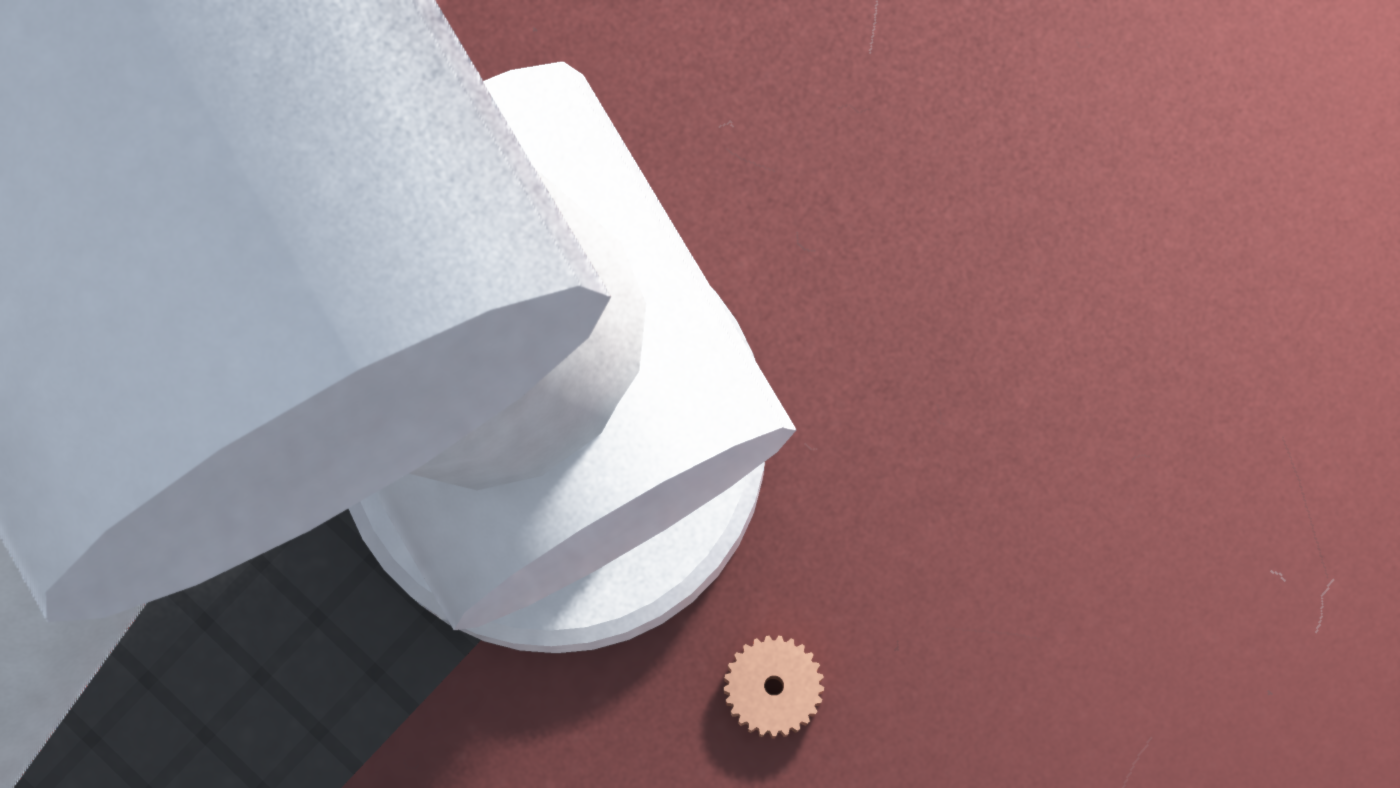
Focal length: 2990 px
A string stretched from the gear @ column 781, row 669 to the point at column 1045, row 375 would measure 12cm.
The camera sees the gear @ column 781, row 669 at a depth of 84cm.
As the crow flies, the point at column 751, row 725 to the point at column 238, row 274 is 47cm.
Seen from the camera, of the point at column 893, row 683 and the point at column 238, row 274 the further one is the point at column 893, row 683.
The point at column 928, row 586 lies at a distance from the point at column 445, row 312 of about 48cm.
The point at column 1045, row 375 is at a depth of 87cm.
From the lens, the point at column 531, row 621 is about 82cm away.
